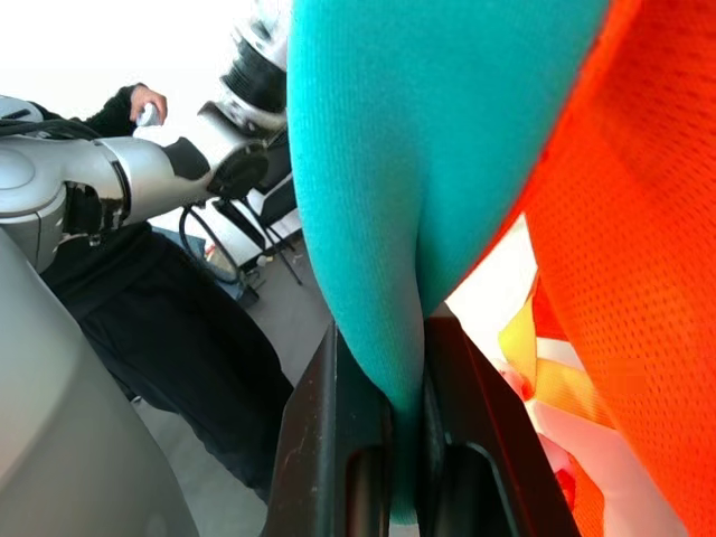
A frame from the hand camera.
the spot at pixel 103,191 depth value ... 28.5 cm
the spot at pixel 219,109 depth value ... 33.4 cm
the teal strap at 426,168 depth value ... 6.3 cm
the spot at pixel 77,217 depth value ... 27.9 cm
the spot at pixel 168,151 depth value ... 32.1 cm
